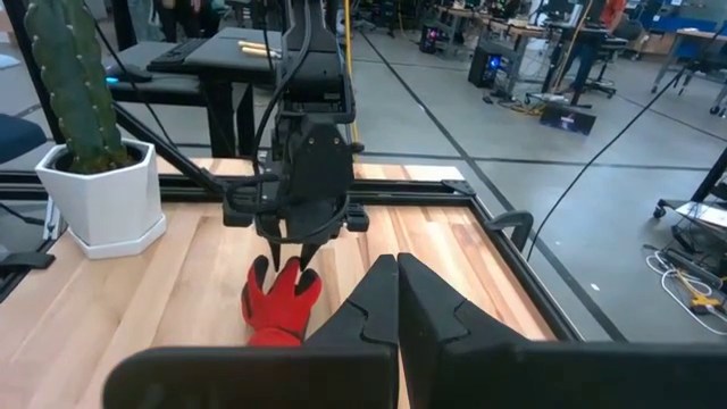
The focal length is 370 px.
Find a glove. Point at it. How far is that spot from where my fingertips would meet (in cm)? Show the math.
Where the fingertips would meet: at (396, 269), depth ≈ 10.9 cm
Glove: at (276, 311), depth ≈ 42.3 cm
Ahead = object depth - fingertip depth = 42.3 - 10.9 = 31.4 cm
Right of the fingertips ≈ -10.7 cm
Down from the fingertips ≈ 10.3 cm
Straight-line distance = √(ahead² + right² + down²) = √(31.4² + (-10.7)² + 10.3²) = 34.7 cm
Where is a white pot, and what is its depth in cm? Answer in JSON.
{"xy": [107, 202], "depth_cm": 49.0}
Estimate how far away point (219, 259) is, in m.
0.56
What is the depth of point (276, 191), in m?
0.44
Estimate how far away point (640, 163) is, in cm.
340.7
